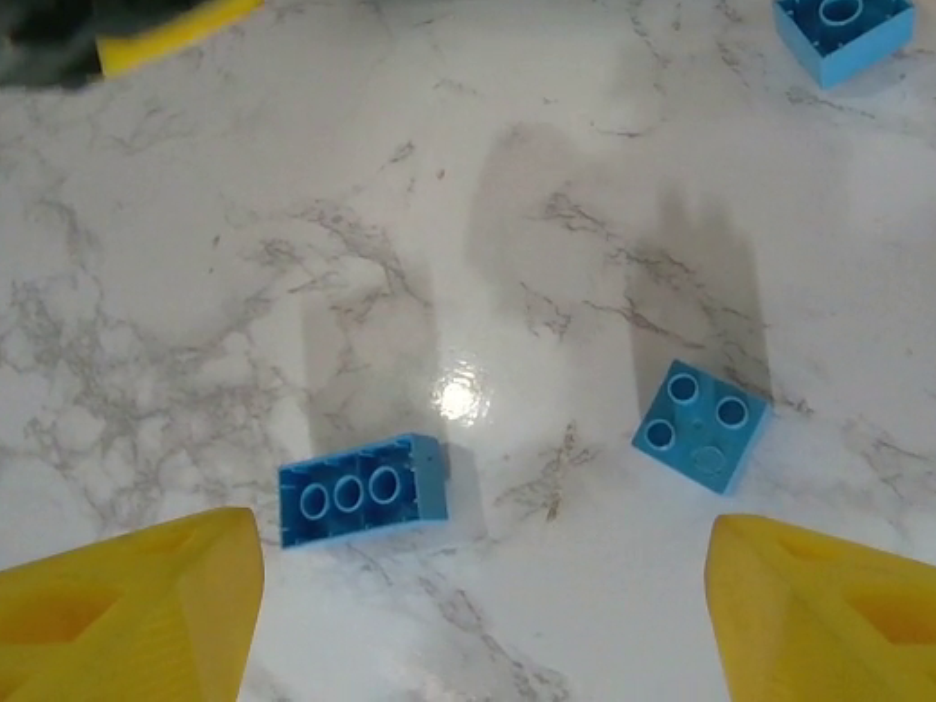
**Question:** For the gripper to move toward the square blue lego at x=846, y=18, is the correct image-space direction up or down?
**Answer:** Up.

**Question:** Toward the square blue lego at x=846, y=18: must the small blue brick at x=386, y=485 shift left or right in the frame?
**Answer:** Right.

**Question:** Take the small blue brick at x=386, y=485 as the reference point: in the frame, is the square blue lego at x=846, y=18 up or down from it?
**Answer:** Up.

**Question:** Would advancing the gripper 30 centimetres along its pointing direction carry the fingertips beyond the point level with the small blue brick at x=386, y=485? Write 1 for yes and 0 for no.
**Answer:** 1

